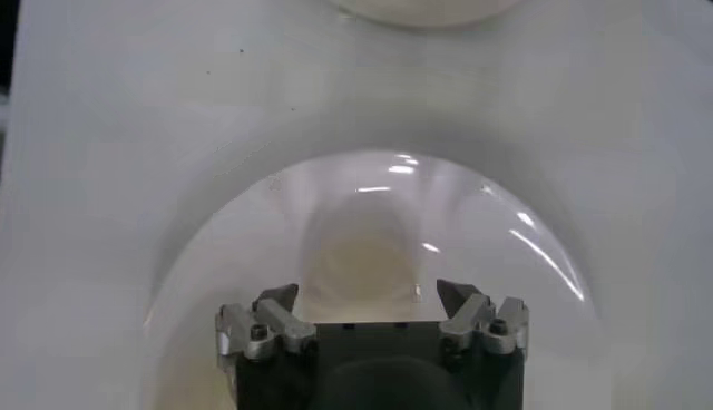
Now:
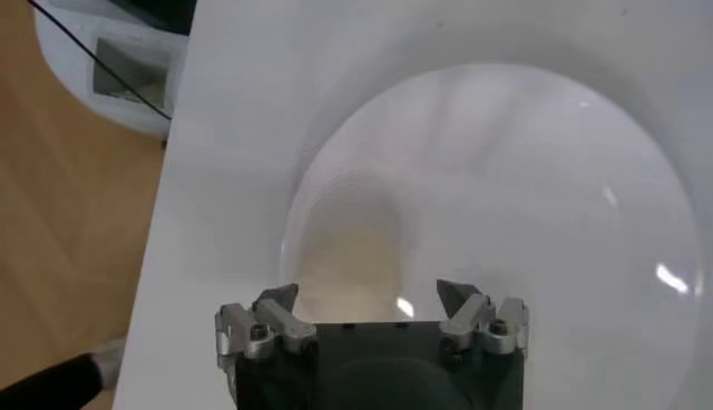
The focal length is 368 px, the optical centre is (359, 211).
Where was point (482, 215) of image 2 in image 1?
[369, 309]
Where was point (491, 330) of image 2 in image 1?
on the gripper
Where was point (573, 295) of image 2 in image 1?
hidden
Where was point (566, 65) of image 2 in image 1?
[435, 130]
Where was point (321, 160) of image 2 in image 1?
[171, 285]
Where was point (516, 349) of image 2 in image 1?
on the gripper
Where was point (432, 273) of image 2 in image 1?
hidden
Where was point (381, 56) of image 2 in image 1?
[234, 150]
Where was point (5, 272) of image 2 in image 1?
out of view
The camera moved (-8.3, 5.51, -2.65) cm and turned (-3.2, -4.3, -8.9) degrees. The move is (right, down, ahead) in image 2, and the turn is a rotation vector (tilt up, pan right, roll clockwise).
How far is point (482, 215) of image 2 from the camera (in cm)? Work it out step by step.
In image 1: (369, 309)
Lens distortion: small
Corrected for the turn = (369, 309) rotated by (3.2, 4.3, 8.9) degrees = (383, 290)
Shift in x = 383 - 482 = -99 px
Pixels from centre = 383 - 359 = 24 px
Depth = (focal length × move right - pixels from centre × move ahead) / shift = (368 × (-8.3) - 24 × (-2.65)) / (-99) = (-3054.4 - (-63.6)) / (-99) = -2990.8 / (-99) = 30.2 cm
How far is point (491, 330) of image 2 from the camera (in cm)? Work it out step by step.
In image 1: it moves with the camera, so can't triangulate
Estimated depth ≈ 15.7 cm
